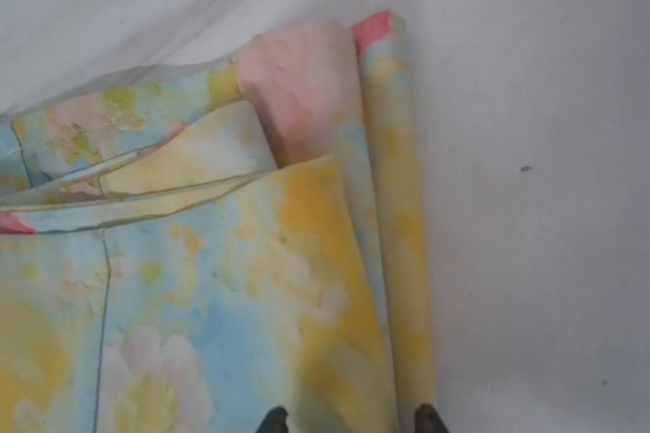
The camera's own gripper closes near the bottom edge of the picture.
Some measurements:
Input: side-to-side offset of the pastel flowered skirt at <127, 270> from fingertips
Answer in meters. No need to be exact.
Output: It's 0.08 meters left.
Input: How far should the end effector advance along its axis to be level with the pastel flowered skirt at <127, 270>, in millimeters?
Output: Roughly 53 millimeters.
